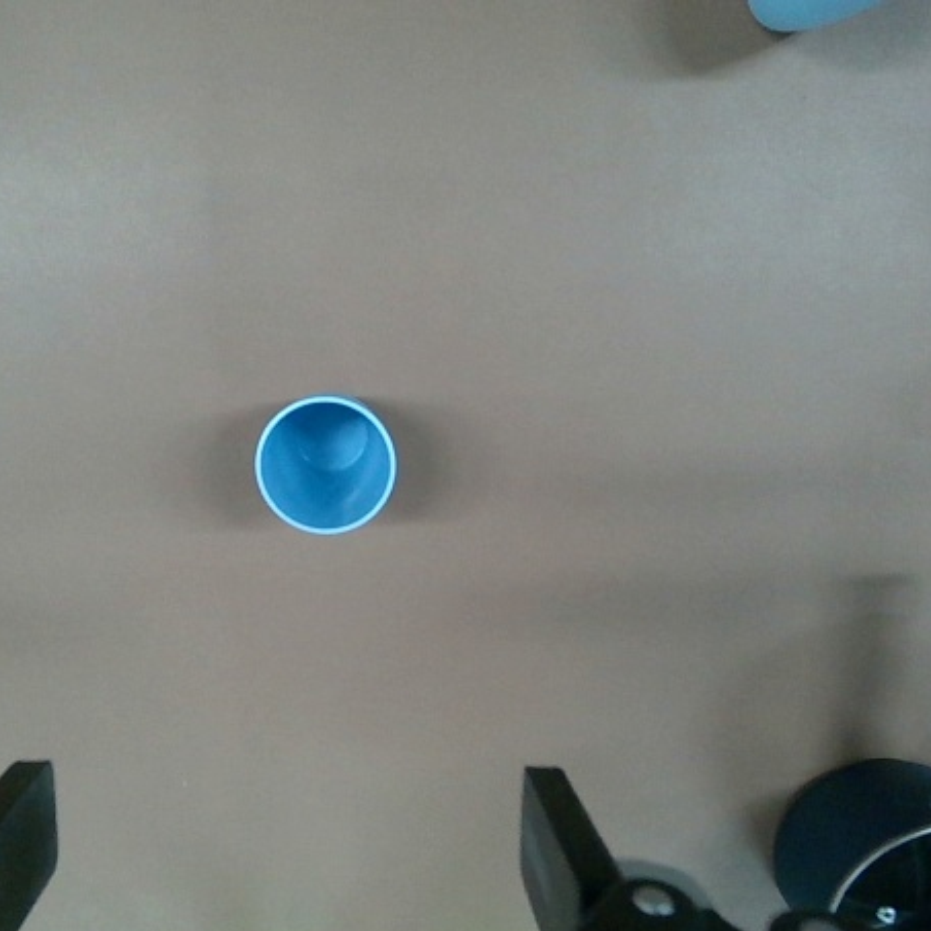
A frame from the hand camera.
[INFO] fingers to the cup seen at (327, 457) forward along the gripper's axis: 15.4 inches
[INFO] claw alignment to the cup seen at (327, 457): 0.0 inches right and 1.6 inches up
